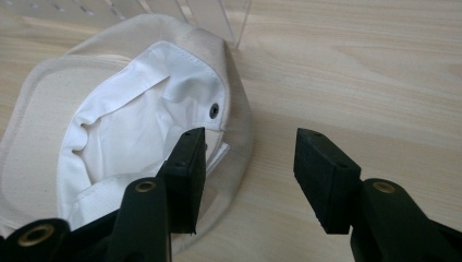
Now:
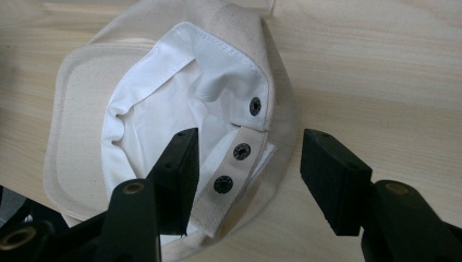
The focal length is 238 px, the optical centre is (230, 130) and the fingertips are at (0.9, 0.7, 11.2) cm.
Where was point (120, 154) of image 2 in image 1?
[79, 164]
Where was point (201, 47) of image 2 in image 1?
[172, 58]
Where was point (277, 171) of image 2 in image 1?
[233, 180]
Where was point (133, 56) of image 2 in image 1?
[108, 70]
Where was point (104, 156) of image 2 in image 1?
[60, 166]
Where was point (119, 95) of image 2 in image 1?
[87, 106]
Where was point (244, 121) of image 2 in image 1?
[204, 124]
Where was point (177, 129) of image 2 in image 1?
[142, 141]
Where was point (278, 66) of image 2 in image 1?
[237, 83]
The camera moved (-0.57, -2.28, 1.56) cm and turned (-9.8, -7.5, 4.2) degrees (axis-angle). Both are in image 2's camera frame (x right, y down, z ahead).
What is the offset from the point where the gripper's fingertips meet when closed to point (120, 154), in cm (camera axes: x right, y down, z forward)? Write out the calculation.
Match in image 1: (79, 164)
Lens distortion: small
With the camera's turn undone = (79, 164) rotated by (9.8, 7.5, -4.2) degrees = (122, 131)
Shift in y = 131 − 154 = -23 px
Pixels from centre = 131 − 130 = 1 px
Depth = (focal length × move down − pixels from centre × move ahead) / shift = (238 × (-2.28) − 1 × 1.56) / (-23) = (-542.64 − 1.56) / (-23) = -544.2 / (-23) = 23.7 cm
Right of the camera = (x − centre x) × depth / focal length = (120 − 230) × 23.7 / 238 = -11.0 cm
Down from the camera = (y − centre y) × depth / focal length = (154 − 130) × 23.7 / 238 = 2.4 cm
Offset = (right, down, depth) − fingertips = (-11.0, 2.4, 23.7) − (0.9, 0.7, 11.2) = (-11.9, 1.7, 12.5) cm
Would closing now pinch that exact spot? no
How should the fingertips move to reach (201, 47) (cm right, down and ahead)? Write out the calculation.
Match in image 1: (172, 58)
Lens distortion: small
With the camera's turn undone = (172, 58) rotated by (9.8, 7.5, -4.2) degrees = (195, 17)
Shift in y = 17 − 47 = -30 px
Pixels from centre = 17 − 130 = -113 px
Depth = (focal length × move down − pixels from centre × move ahead) / shift = (238 × (-2.28) − (-113) × 1.56) / (-30) = (-542.64 − (-176.28)) / (-30) = -366.36 / (-30) = 12.2 cm
Right of the camera = (x − centre x) × depth / focal length = (201 − 230) × 12.2 / 238 = -1.5 cm
Down from the camera = (y − centre y) × depth / focal length = (47 − 130) × 12.2 / 238 = -4.3 cm
Offset = (right, down, depth) − fingertips = (-1.5, -4.3, 12.2) − (0.9, 0.7, 11.2) = (-2.4, -5.0, 1.0) cm
Would closing now pinch that exact spot? no
